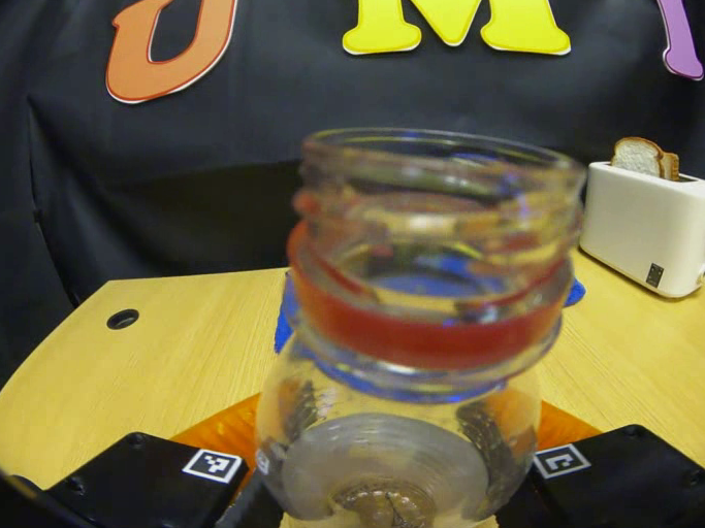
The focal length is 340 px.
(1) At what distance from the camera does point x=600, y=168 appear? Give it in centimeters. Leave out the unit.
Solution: 33.8
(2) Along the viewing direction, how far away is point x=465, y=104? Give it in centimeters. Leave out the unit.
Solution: 35.6
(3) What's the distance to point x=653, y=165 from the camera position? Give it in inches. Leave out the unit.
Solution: 10.4
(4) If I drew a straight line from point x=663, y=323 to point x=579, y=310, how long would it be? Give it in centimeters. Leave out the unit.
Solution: 10.7
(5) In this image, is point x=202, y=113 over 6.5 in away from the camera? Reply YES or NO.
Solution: YES
